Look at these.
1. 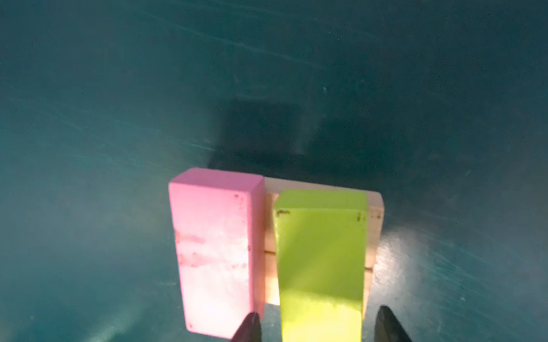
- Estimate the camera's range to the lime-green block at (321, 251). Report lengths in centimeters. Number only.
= 8.3
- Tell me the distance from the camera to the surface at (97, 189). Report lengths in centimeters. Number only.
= 13.9
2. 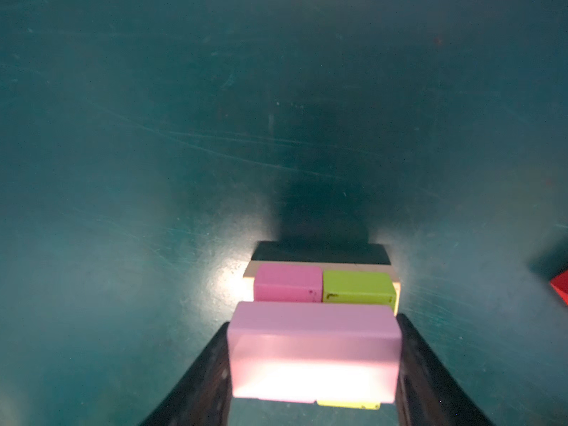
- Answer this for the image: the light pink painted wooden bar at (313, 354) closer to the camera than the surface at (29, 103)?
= Yes.
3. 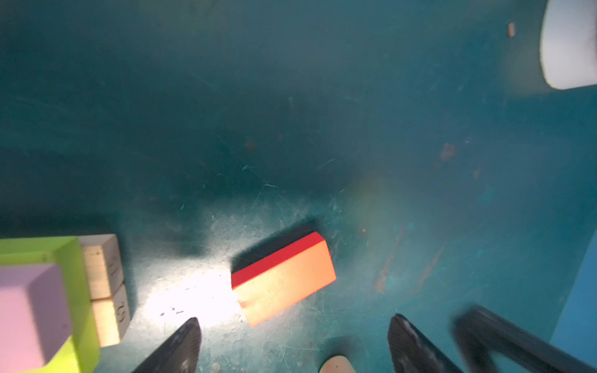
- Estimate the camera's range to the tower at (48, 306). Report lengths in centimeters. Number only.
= 7.4
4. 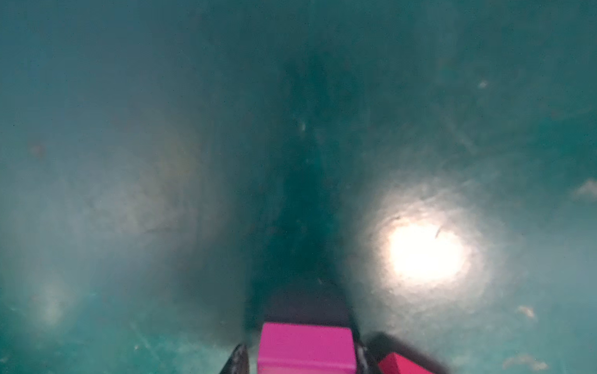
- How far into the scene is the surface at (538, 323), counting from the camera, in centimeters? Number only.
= 8.3
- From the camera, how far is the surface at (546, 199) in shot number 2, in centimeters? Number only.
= 10.1
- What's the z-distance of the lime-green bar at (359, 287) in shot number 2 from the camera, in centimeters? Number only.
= 9.8
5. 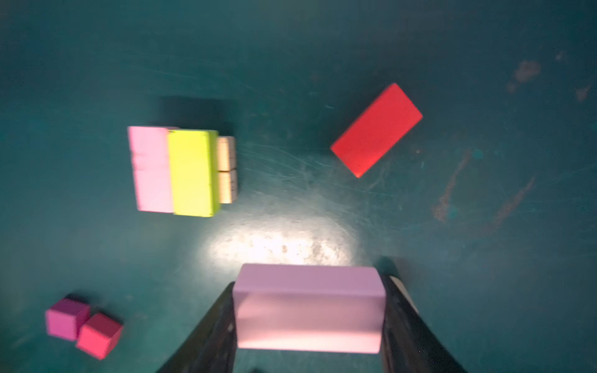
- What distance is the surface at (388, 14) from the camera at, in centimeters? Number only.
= 14.7
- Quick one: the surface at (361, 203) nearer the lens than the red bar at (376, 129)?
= No.
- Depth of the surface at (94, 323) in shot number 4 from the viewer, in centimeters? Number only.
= 9.5
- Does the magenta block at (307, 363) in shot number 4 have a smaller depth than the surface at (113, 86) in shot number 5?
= Yes.
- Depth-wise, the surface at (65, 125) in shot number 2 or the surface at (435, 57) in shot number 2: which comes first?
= surface at (435, 57) in shot number 2
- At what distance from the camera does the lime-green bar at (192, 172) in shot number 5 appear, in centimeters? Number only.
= 15.3
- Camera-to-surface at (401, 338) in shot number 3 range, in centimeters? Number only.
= 8.1
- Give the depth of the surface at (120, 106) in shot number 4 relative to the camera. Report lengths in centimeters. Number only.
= 6.7
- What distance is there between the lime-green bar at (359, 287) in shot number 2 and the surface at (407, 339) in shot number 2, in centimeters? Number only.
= 2.4
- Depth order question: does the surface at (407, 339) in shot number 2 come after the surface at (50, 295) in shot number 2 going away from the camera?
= No.
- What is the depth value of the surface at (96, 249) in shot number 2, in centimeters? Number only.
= 14.2
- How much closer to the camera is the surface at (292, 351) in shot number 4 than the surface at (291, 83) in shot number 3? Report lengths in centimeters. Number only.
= 3.6
